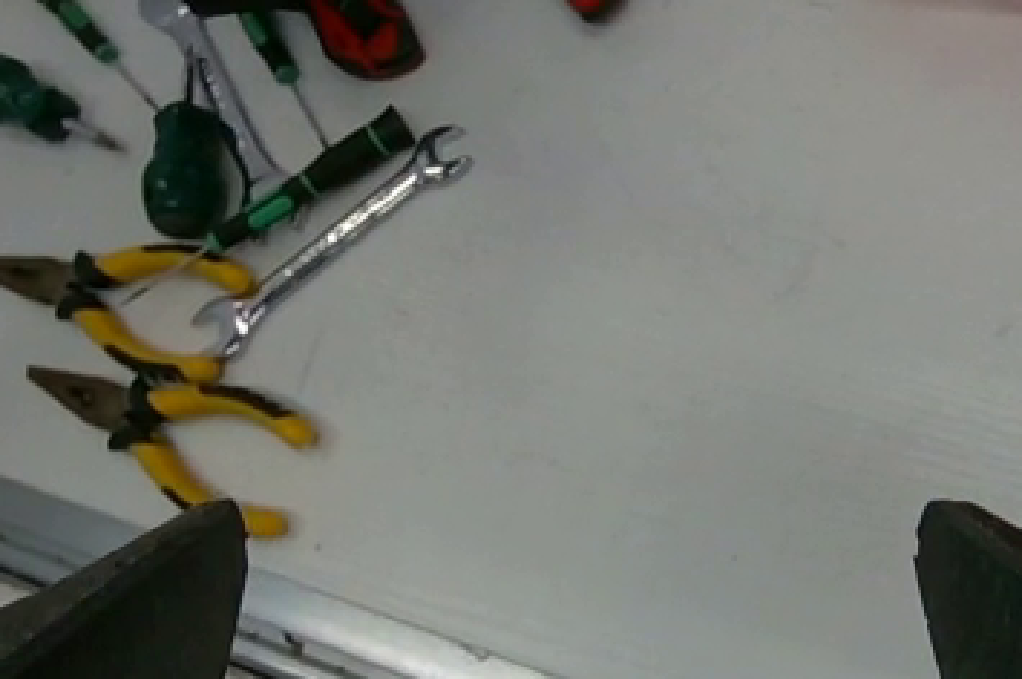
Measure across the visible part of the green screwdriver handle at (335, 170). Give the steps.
Real span: about 10.0 cm
Opposite edges: (213, 252), (405, 124)
Span in the image = sqrt((405 - 213)^2 + (252 - 124)^2) = 231 px
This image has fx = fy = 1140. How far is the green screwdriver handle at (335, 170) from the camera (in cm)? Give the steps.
Distance from the camera = focal length * real span / span in the image = 1140 * 10.0 / 231 = 49.4 cm
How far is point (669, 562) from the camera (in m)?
0.403
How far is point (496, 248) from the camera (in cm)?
45.7
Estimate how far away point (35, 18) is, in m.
0.580
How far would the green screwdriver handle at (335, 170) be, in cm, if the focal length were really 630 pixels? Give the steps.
Distance from the camera = focal length * real span / span in the image = 630 * 10.0 / 231 = 27.3 cm
